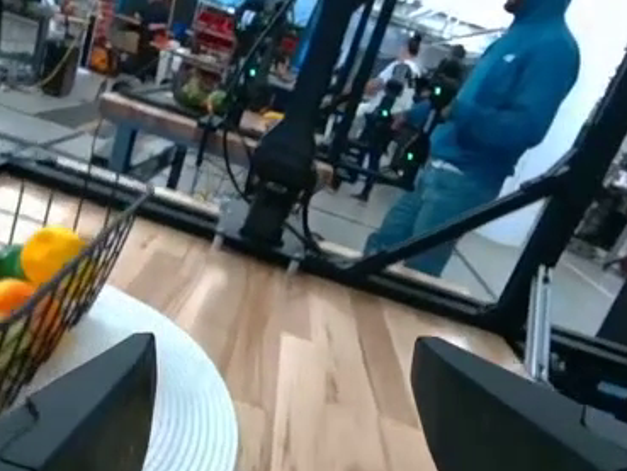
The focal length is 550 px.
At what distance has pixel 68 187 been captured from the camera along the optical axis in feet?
2.375

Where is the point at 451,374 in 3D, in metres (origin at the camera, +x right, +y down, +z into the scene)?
(0.022, 0.023, 0.093)

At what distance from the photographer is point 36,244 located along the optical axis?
376 mm

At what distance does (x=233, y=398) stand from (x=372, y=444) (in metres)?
0.116

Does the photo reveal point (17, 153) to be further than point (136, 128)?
No

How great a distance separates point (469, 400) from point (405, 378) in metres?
0.498

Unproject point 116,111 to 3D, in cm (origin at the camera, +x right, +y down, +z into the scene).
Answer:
(-62.9, -39.6, 171.0)

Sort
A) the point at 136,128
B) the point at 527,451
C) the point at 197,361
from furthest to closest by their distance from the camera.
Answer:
the point at 136,128, the point at 197,361, the point at 527,451

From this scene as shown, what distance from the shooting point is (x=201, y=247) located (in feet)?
2.320

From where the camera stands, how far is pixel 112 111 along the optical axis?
5.610 ft

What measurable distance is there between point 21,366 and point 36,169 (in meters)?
0.513

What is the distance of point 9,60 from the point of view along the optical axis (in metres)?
5.030

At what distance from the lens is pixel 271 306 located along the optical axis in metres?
0.611

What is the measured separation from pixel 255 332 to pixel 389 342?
174mm

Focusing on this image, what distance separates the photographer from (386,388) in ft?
1.743

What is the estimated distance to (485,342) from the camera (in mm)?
748

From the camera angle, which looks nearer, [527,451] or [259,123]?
[527,451]
